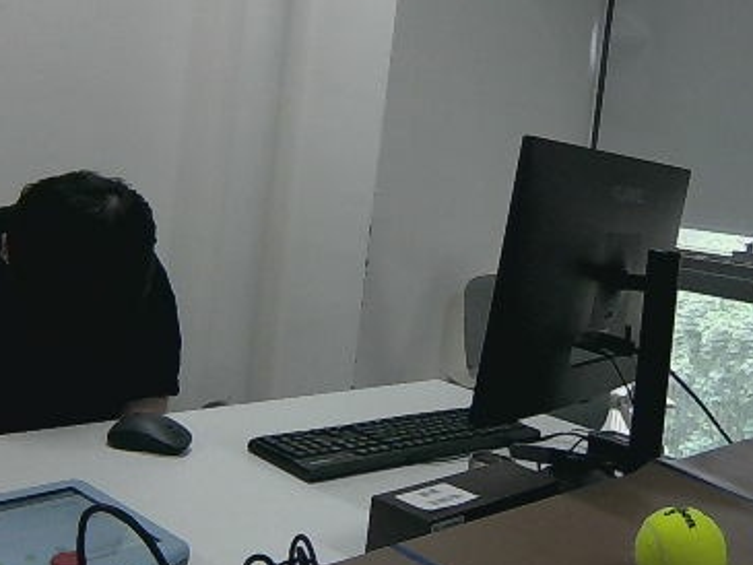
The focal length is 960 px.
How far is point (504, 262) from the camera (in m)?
1.01
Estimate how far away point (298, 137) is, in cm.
259.2
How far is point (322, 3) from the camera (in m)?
2.57
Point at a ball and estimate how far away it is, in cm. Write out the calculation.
Pixel: (677, 543)
Edge pixels: (636, 553), (725, 553)
Apparent span = 725 - 636 = 89 px
Actual span ≈ 6.6 cm
Distance = focal length · actual span / apparent span = 960 · 6.6 / 89 = 71.2 cm
